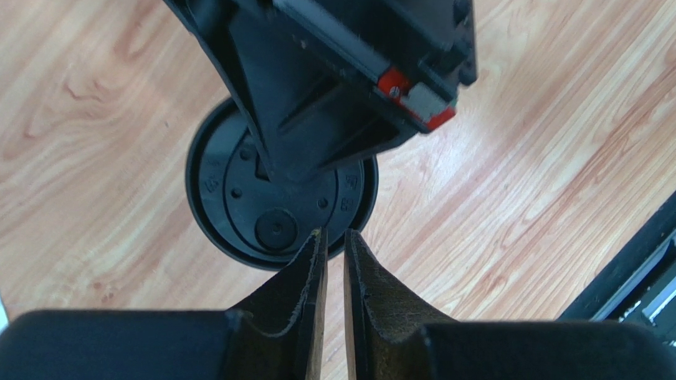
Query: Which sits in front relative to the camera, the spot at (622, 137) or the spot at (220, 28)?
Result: the spot at (220, 28)
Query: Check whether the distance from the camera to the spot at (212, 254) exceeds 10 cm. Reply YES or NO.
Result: YES
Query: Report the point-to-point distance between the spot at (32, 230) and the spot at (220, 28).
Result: roughly 25.0 cm
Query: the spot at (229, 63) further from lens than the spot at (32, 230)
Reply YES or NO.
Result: NO
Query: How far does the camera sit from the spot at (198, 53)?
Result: roughly 26.4 cm
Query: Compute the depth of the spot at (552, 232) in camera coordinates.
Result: roughly 30.0 cm
